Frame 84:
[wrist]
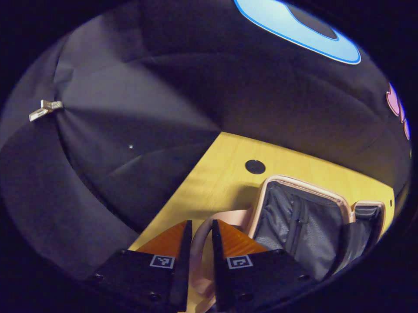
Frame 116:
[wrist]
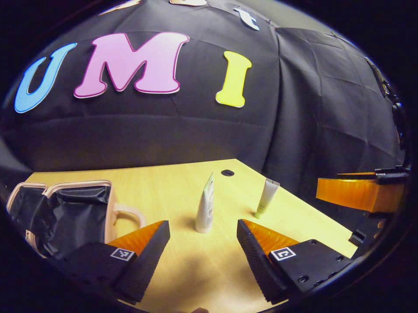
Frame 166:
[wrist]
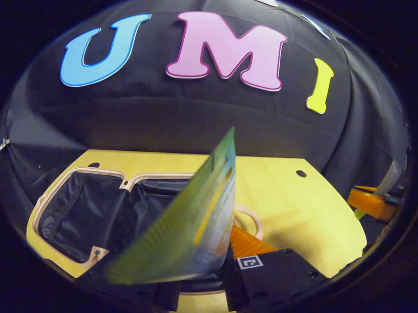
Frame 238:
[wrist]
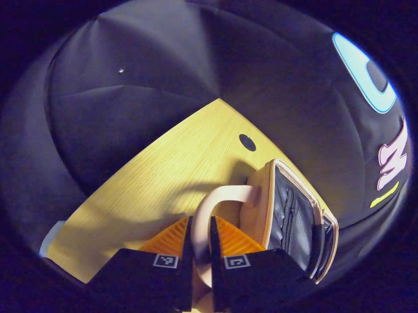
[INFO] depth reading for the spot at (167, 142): 203 mm
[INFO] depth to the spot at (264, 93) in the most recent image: 312 mm
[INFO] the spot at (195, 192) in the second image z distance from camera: 417 mm
